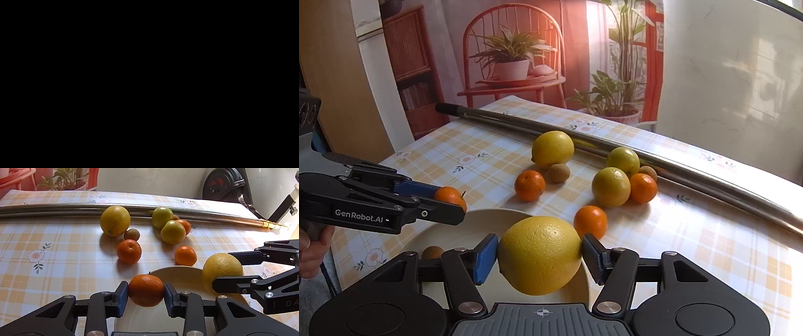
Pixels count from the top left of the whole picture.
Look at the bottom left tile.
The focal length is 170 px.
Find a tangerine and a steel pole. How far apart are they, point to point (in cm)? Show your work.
Tangerine: pixel (146, 290), depth ≈ 14.2 cm
Steel pole: pixel (58, 210), depth ≈ 32.0 cm
Difference in the image plane ≈ 21.7 cm
Depth difference = 32.0 - 14.2 = 17.8 cm
Straight-line distance = √(difference in the image plane² + depth difference²) = √(21.7² + 17.8²) = 28.1 cm
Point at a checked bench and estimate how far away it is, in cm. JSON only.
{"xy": [13, 250], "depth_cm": 23.3}
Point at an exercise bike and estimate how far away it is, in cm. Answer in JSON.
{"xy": [227, 185], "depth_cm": 116.9}
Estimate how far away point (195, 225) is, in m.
0.412
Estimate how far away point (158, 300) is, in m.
0.143
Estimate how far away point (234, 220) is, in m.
0.451
